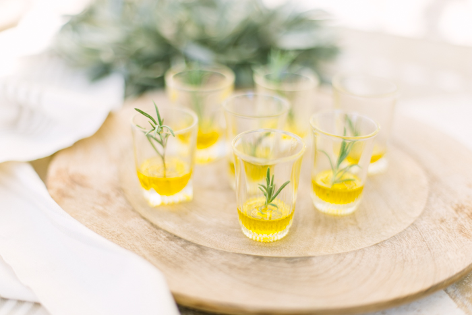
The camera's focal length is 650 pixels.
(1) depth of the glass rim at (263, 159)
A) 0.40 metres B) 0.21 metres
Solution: A
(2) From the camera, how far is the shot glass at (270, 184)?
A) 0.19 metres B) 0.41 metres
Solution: B
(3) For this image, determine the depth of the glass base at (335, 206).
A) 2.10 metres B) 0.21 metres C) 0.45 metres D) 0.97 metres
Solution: C
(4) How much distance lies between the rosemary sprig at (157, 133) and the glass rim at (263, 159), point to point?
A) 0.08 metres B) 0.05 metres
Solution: A
